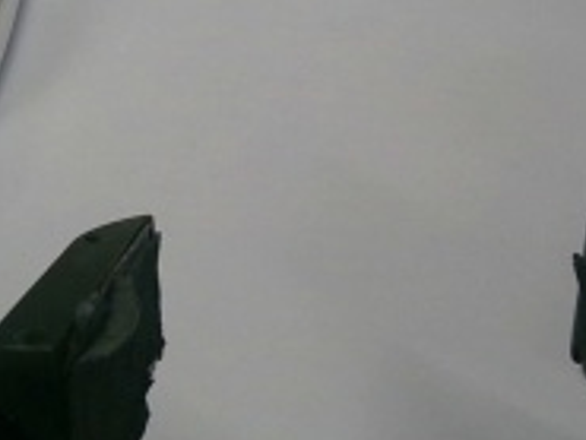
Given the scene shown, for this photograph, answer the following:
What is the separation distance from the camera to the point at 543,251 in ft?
0.566

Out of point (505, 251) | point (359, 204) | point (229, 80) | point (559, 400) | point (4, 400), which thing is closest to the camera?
point (4, 400)

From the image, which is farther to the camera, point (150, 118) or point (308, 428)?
point (150, 118)

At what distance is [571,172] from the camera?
0.586ft

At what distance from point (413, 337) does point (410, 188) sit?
0.143ft

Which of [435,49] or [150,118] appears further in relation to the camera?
[150,118]

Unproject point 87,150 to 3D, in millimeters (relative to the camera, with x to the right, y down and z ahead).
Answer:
(-75, -25, 253)

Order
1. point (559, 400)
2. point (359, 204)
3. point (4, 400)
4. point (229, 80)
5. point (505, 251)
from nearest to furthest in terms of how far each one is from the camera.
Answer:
point (4, 400) → point (559, 400) → point (505, 251) → point (359, 204) → point (229, 80)

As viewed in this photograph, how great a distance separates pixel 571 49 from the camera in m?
0.194

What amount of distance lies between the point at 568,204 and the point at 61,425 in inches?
5.68

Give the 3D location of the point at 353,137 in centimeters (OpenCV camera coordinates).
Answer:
(1.9, -2.5, 21.0)

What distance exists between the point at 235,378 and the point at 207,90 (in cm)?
10.4

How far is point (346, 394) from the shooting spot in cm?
17.7

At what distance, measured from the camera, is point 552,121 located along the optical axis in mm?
187

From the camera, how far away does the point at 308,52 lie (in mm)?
233

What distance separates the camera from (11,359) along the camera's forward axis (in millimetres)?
68

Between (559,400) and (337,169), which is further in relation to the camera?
(337,169)

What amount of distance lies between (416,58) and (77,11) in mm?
156

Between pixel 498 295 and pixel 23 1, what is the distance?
0.250 metres

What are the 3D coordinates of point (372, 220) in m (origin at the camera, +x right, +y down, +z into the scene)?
(0.023, 0.000, 0.195)

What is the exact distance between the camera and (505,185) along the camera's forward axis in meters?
0.184

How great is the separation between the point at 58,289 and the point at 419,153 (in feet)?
0.451

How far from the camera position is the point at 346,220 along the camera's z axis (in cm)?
19.9
